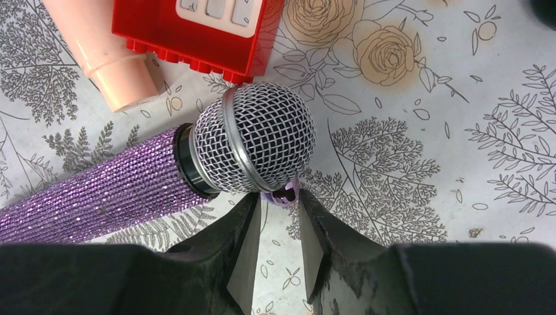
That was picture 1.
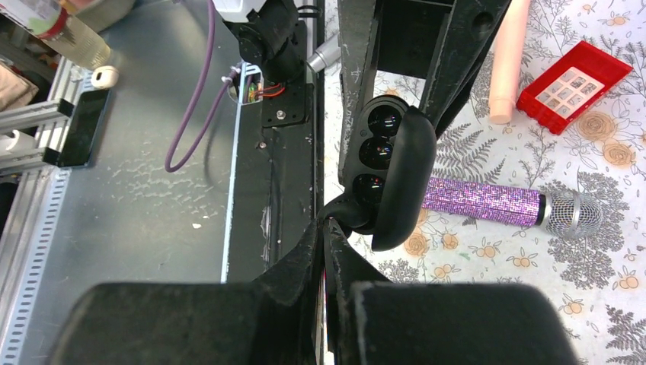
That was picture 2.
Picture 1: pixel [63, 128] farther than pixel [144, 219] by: 1.3 inches.
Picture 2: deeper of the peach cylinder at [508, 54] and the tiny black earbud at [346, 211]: The peach cylinder.
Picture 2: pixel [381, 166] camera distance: 5.8 inches.
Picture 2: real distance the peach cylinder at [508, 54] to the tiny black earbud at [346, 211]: 15.3 inches.
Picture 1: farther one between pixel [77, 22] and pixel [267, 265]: Pixel [267, 265].
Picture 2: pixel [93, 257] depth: 20.5 inches.
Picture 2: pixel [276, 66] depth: 19.0 inches.
